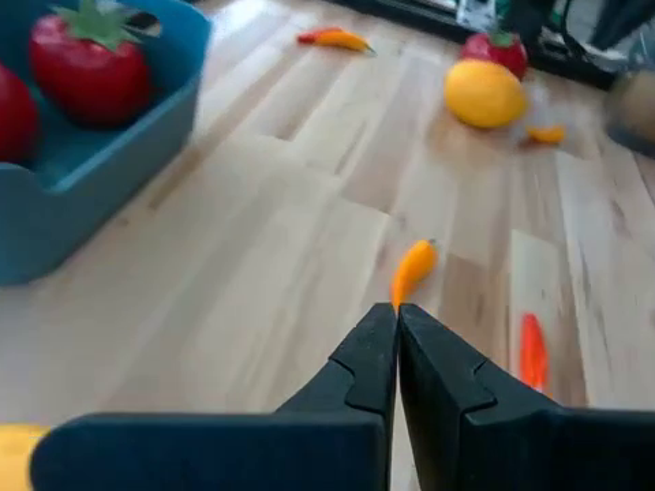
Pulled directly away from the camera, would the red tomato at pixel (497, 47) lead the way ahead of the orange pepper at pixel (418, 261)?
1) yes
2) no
1
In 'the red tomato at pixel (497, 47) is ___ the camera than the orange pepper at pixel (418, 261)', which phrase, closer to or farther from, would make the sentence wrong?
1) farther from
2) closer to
2
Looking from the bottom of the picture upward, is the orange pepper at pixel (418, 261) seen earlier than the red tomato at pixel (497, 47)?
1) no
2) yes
2
